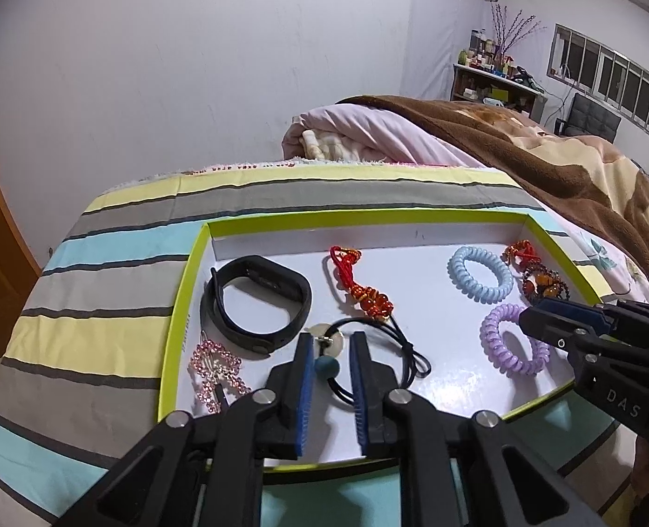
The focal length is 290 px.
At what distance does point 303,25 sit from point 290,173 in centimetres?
114.0

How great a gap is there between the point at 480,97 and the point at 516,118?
1017 millimetres

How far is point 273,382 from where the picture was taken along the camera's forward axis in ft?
0.269

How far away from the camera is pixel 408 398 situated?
70 mm

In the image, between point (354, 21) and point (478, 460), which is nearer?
point (478, 460)

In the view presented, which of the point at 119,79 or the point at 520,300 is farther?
the point at 119,79

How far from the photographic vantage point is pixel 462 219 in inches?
8.36

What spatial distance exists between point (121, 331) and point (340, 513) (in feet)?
0.540

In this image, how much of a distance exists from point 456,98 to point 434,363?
2.419 metres

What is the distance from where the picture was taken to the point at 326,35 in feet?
3.352

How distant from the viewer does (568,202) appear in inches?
17.80

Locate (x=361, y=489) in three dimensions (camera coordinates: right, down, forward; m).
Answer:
(0.016, 0.100, 0.097)

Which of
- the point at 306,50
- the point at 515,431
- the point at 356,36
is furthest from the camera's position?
the point at 356,36

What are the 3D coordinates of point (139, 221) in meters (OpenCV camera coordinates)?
(-0.181, -0.041, 0.236)

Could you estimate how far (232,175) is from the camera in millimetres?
298

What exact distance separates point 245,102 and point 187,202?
1.001 metres

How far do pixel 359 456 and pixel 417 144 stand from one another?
1.609ft

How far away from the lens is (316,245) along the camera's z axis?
0.204 m

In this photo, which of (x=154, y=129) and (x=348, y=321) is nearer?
(x=348, y=321)

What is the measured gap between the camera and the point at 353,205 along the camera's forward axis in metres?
0.259

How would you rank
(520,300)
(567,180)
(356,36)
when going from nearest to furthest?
(520,300)
(567,180)
(356,36)

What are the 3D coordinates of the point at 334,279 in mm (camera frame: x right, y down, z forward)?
(6, 11, 188)

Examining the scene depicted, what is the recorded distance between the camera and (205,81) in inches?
34.08
